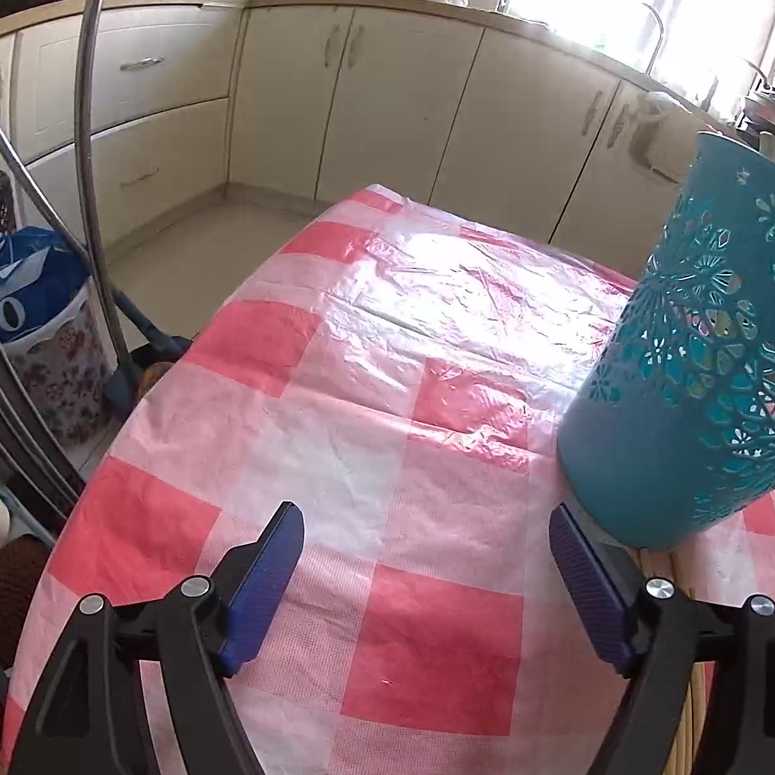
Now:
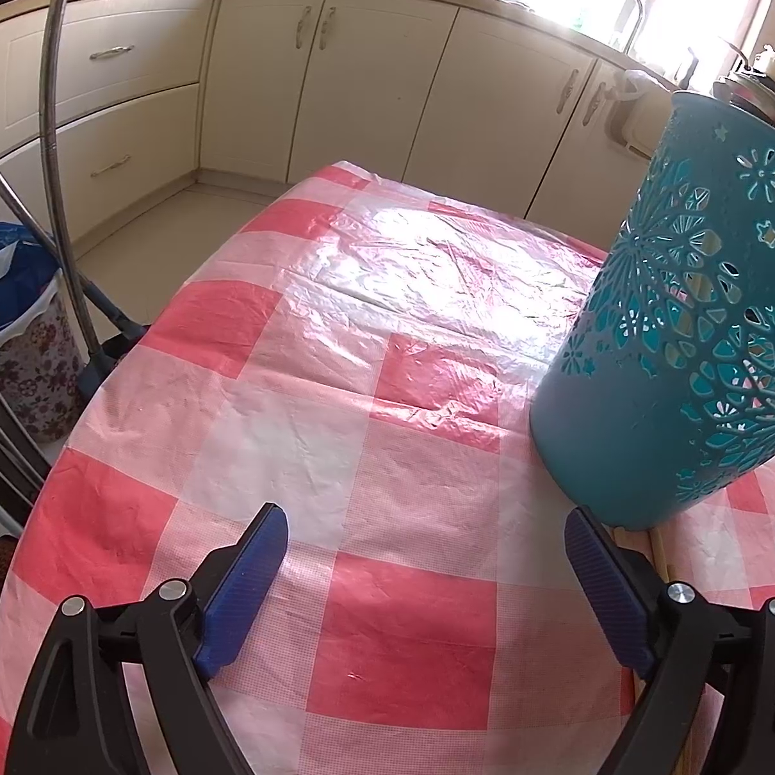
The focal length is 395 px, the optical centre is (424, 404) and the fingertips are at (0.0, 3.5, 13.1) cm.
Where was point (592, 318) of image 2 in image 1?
[618, 349]
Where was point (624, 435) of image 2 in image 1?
[647, 460]
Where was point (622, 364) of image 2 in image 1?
[647, 393]
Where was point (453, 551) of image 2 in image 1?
[483, 566]
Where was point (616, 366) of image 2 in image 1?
[640, 396]
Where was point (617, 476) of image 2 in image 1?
[639, 498]
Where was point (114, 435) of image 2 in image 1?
[158, 446]
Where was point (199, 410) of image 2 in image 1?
[242, 426]
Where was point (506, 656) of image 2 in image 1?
[529, 666]
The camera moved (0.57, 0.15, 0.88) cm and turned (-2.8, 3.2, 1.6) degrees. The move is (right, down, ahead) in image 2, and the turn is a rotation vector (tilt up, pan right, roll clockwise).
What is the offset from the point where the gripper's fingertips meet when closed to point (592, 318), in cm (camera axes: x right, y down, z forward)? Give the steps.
In image 1: (618, 349)
Lens distortion: too large to triangulate
Depth ≈ 14.1 cm
Right of the camera ≈ 6.5 cm
Down from the camera ≈ -3.3 cm
Offset = (right, down, depth) - fingertips = (6.5, -3.3, 14.1) - (0.0, 3.5, 13.1) = (6.5, -6.8, 1.0) cm
Is that point where the fingertips would close? no
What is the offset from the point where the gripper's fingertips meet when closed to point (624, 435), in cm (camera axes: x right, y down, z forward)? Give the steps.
In image 1: (647, 460)
Lens distortion: too large to triangulate
Depth ≈ 13.0 cm
Right of the camera ≈ 7.3 cm
Down from the camera ≈ 1.1 cm
Offset = (right, down, depth) - fingertips = (7.3, 1.1, 13.0) - (0.0, 3.5, 13.1) = (7.3, -2.4, -0.1) cm
Is that point where the fingertips would close? no
